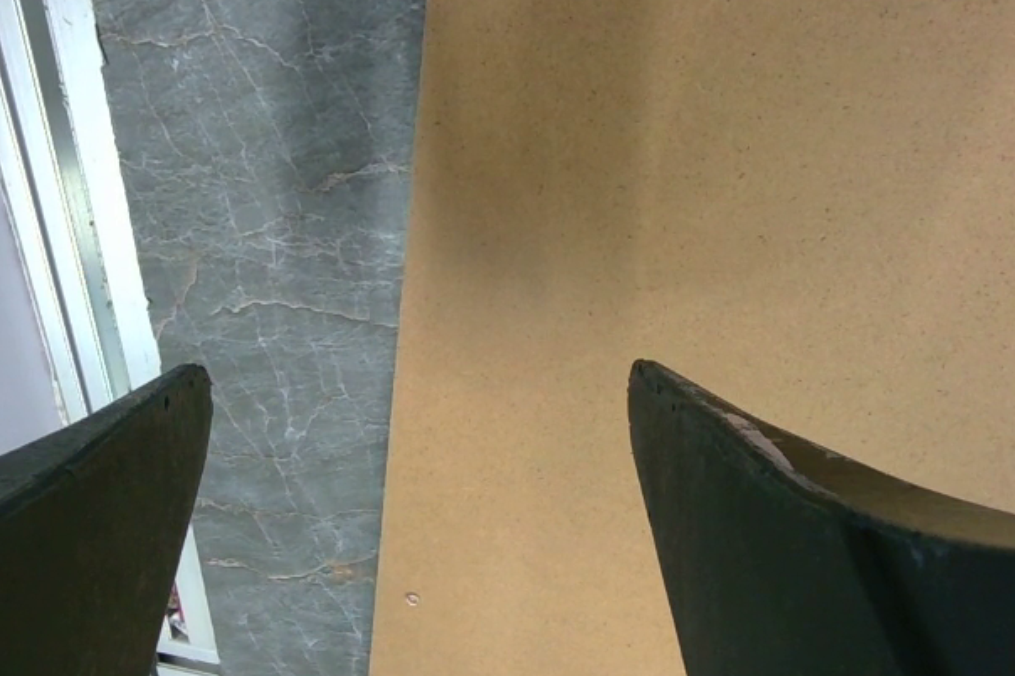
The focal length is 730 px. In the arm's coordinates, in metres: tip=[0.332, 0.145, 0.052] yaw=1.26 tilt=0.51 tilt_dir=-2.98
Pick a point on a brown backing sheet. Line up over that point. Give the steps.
Brown backing sheet: pixel (772, 162)
Spot straight below the gripper: (456, 293)
Gap right in the image ≈ 0.069 m
Gap up in the image ≈ 0.038 m
Image right, in the arm's axes = (cos(yaw), sin(yaw)) = (cos(1.26), sin(1.26)) = (0.306, 0.952)
Image up, in the arm's axes = (-sin(yaw), cos(yaw)) = (-0.952, 0.306)
Move = gap right · image right + gap up · image up = 0.069 · (0.306, 0.952) + 0.038 · (-0.952, 0.306) = (-0.015, 0.077) m
Target = tip + move = (0.332, 0.145) + (-0.015, 0.077) = (0.317, 0.222) m
Distance to move = √((-0.015)² + 0.077²) = 0.078 m
Lined up to begin with (within 0.02 m)? 0.078 ≥ 0.02, so no
